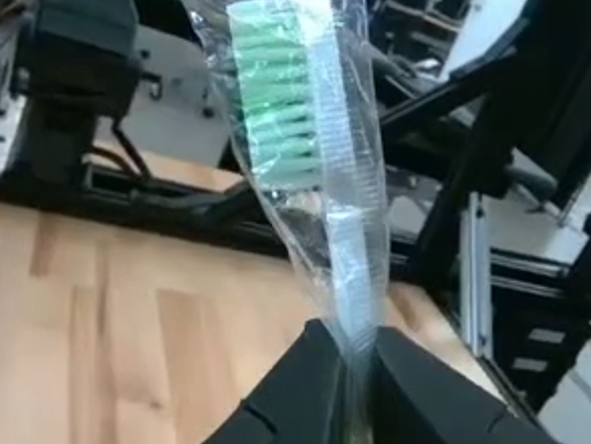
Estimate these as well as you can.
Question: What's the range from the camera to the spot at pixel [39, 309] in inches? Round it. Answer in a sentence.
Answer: The spot at pixel [39, 309] sits about 16 inches away.

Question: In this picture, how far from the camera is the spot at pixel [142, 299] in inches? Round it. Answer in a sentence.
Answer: It's about 18 inches away.

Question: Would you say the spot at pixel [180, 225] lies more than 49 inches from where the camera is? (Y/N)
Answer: N

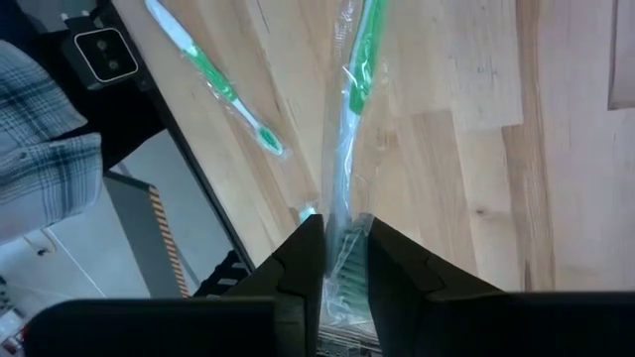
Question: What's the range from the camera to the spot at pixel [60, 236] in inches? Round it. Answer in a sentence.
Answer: The spot at pixel [60, 236] sits about 123 inches away.

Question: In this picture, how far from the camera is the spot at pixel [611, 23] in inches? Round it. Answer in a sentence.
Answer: It's about 7 inches away.

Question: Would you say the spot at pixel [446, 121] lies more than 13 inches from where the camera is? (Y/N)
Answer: N

